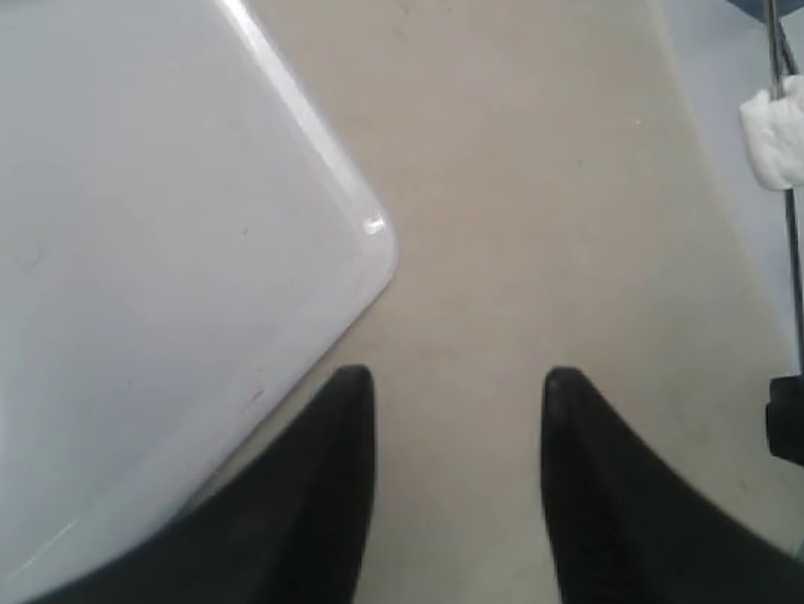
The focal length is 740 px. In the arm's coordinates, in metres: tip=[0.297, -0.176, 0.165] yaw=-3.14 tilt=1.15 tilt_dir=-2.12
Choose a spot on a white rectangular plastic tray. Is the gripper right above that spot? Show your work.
White rectangular plastic tray: pixel (182, 238)
Where the gripper would land: (2, 527)
Gap right in the picture: about 0.034 m
Gap up in the picture: about 0.109 m
Picture right, in the arm's axes = (cos(yaw), sin(yaw)) = (cos(-3.14), sin(-3.14)) = (-1.000, -0.002)
Picture up, in the arm's axes = (-sin(yaw), cos(yaw)) = (0.002, -1.000)
Move = gap right * picture right + gap up * picture up = 0.034 * (-1.000, -0.002) + 0.109 * (0.002, -1.000) = (-0.034, -0.109) m
Target = tip + move = (0.297, -0.176) + (-0.034, -0.109) = (0.263, -0.285) m
Length of the move = sqrt((-0.034)^2 + (-0.109)^2) = 0.114 m
Lined up (within 0.02 m)? 0.114 >= 0.02, so no
